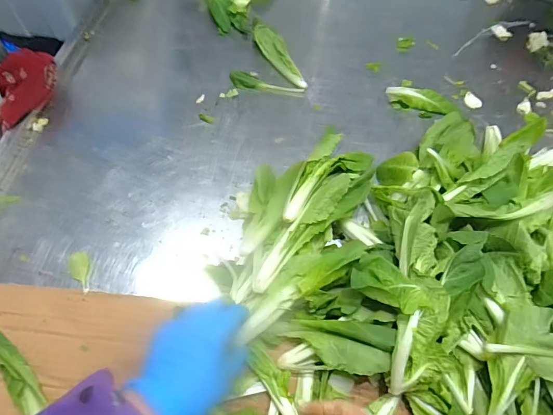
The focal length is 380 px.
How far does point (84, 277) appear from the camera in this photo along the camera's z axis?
462 mm

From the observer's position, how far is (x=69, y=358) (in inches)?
16.27

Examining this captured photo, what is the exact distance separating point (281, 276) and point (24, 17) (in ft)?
2.943

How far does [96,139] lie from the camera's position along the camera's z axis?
570 mm

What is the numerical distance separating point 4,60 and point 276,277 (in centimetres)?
48.4

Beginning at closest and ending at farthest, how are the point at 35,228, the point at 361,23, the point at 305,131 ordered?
the point at 35,228, the point at 305,131, the point at 361,23

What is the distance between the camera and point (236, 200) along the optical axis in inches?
20.80

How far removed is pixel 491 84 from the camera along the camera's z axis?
66.3 centimetres

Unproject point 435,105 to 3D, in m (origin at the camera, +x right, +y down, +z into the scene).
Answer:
(0.260, -0.166, 0.619)

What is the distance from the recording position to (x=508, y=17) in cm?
75.2

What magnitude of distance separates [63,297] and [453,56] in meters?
0.730

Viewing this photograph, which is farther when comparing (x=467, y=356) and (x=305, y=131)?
(x=305, y=131)

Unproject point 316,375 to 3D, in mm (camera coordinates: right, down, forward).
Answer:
(45, 187, 421)

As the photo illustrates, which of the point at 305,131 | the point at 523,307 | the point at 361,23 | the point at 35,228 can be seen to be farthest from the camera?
the point at 361,23

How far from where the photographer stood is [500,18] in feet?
2.463

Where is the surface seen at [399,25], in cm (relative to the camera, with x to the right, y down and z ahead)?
(24.1, -35.4, 73.7)

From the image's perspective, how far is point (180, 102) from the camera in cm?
61.1

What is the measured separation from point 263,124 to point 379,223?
243mm

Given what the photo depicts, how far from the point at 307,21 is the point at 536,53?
0.429 metres

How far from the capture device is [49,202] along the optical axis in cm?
50.9

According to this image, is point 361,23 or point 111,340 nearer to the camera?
point 111,340

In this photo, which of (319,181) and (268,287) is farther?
(319,181)

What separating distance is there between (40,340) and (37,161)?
259mm
